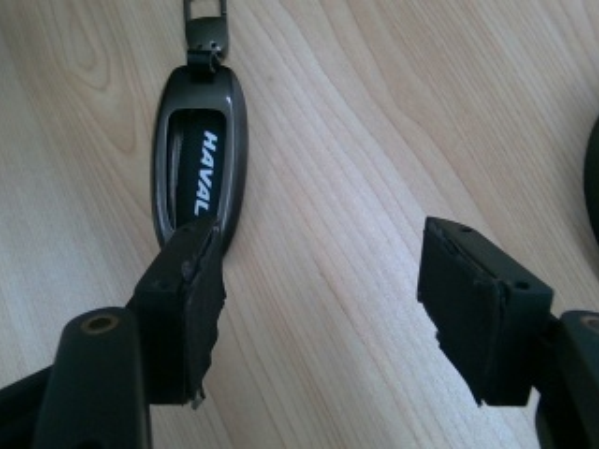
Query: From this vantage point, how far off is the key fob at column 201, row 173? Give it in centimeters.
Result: 17.5cm
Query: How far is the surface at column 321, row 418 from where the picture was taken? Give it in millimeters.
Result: 168mm
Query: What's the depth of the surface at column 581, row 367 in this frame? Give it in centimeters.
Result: 5.5cm
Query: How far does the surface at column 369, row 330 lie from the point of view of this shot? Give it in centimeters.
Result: 17.5cm
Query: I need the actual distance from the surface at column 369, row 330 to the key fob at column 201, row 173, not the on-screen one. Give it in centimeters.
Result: 9.9cm
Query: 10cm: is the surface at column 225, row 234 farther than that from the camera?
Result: yes
